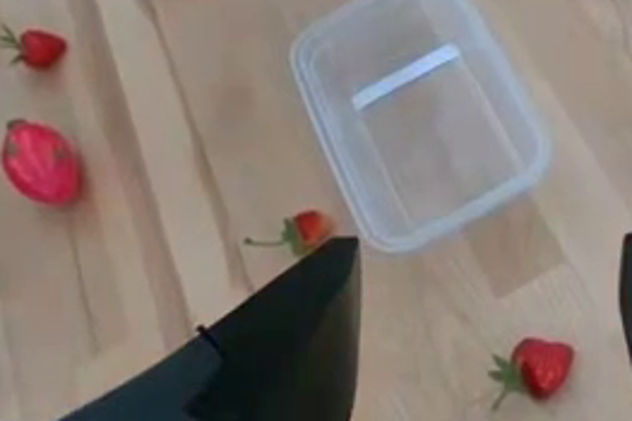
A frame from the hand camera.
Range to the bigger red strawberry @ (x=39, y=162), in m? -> 0.560 m
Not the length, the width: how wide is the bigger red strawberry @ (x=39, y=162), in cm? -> 5.9 cm
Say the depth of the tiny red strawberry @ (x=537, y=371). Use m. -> 0.417 m
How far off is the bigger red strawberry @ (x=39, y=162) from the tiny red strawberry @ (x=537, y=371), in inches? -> 15.1 in
